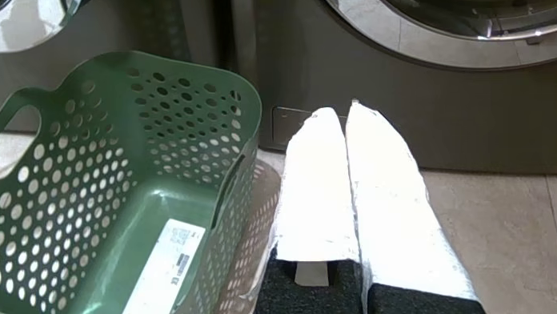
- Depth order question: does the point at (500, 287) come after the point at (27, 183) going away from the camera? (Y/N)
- Y
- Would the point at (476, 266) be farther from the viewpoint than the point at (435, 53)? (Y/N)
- Y
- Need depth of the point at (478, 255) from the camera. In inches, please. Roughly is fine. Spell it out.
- thirty-six inches
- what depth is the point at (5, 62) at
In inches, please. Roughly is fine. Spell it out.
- thirty-five inches
